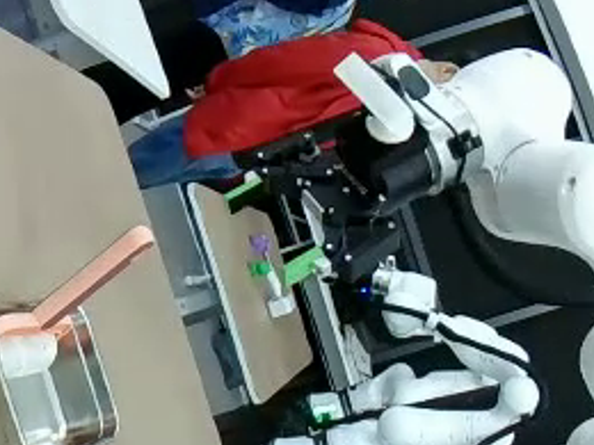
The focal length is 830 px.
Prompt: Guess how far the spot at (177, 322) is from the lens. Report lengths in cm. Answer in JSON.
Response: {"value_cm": 116.8}

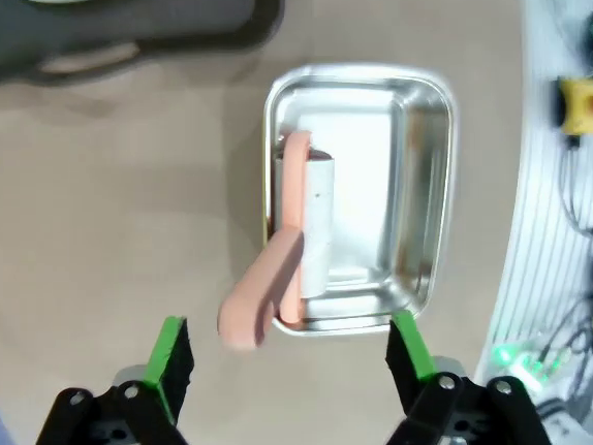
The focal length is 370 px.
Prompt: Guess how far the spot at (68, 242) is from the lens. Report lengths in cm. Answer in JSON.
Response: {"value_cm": 28.0}

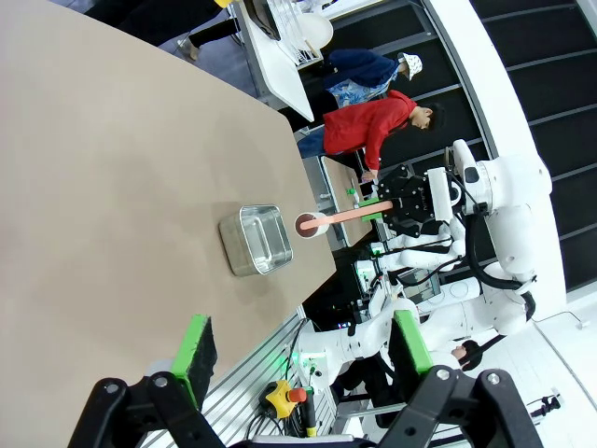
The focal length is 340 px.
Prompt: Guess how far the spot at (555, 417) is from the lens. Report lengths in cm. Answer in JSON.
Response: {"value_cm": 215.2}

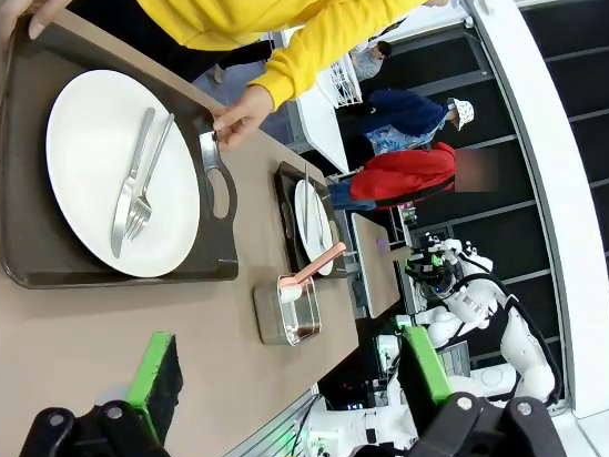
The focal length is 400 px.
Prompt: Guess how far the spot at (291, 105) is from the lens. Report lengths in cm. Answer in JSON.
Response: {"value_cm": 136.8}

